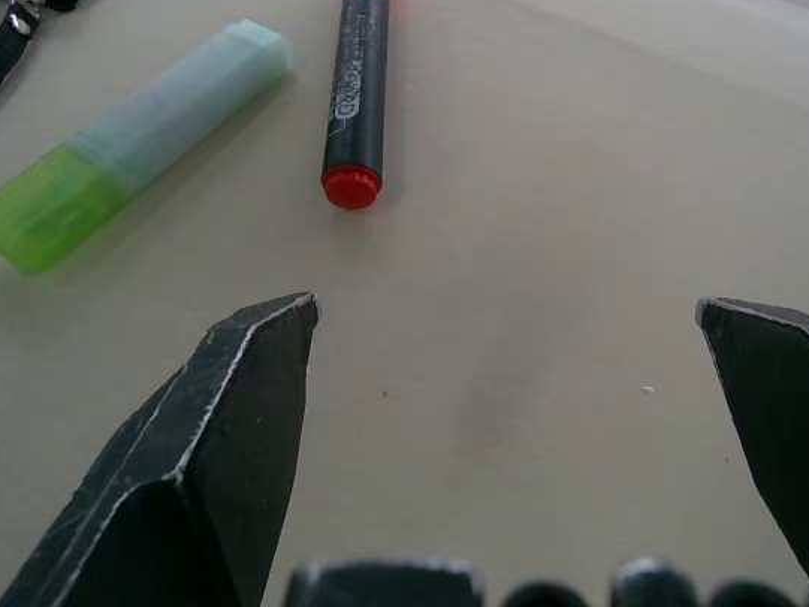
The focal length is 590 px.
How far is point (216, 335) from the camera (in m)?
0.075
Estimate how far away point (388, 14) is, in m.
0.195
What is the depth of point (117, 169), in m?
0.160
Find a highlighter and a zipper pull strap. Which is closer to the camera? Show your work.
Highlighter: at (48, 210), depth ≈ 15.3 cm
Zipper pull strap: at (18, 27), depth ≈ 19.3 cm
Depths: 15.3 < 19.3
Closer to the camera: highlighter
